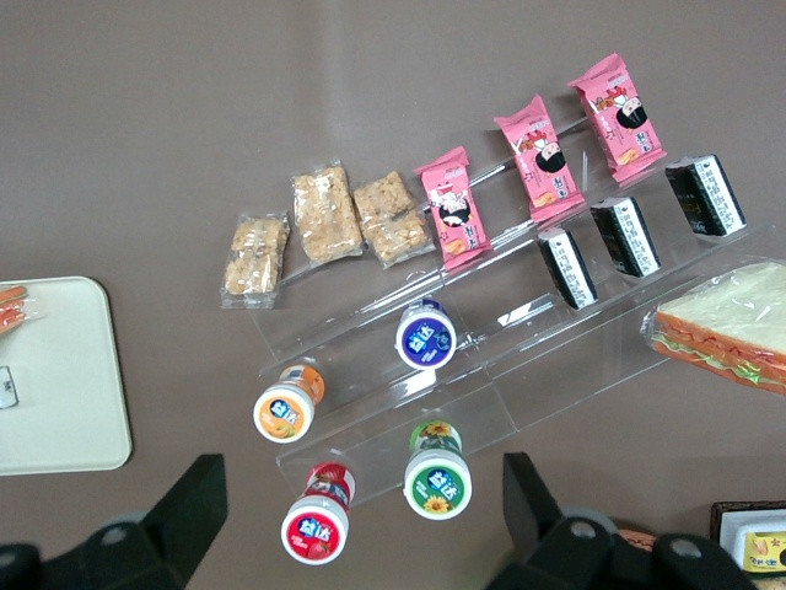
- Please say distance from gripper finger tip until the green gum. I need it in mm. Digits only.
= 253
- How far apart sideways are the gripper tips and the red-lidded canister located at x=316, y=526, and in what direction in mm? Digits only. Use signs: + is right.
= -61
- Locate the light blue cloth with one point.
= No light blue cloth in this image
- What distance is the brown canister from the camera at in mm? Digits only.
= Brown canister not visible
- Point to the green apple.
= No green apple in this image
